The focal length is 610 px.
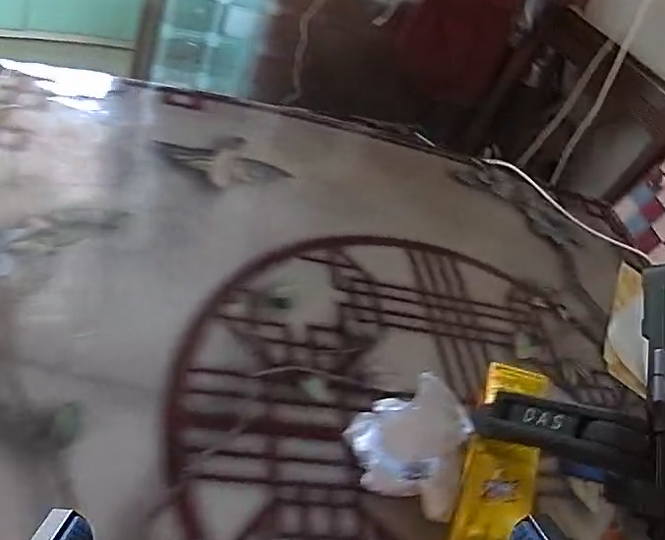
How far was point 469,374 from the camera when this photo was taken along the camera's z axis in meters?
0.45

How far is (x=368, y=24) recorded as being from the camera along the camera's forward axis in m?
1.11

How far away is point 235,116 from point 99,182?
0.20 meters

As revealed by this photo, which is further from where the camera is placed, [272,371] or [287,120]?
[287,120]

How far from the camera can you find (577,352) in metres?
0.52

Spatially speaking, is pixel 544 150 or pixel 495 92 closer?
pixel 544 150

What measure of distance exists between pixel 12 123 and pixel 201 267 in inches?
9.93

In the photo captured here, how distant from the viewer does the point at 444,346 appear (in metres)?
0.46

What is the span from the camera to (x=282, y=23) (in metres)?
1.11

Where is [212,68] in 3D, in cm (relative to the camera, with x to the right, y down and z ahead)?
(-23.5, -41.4, 116.7)

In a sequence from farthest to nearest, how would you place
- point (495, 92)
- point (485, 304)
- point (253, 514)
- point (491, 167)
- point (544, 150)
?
point (495, 92)
point (544, 150)
point (491, 167)
point (485, 304)
point (253, 514)

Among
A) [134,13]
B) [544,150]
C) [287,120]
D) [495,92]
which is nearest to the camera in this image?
[287,120]

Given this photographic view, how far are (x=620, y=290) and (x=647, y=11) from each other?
55.8cm

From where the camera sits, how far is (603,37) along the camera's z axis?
92.0 cm

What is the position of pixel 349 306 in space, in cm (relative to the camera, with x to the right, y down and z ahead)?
(1.3, 2.7, 45.8)

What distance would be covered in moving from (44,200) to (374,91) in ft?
2.88

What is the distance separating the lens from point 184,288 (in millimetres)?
413

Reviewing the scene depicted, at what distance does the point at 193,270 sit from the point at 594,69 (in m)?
0.81

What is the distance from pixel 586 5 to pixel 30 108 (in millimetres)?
991

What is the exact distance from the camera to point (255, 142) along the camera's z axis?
1.963 ft

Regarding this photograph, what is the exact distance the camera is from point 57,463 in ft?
0.93

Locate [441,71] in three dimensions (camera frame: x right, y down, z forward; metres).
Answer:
(0.216, -0.396, 1.142)

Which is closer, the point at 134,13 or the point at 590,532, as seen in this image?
the point at 590,532
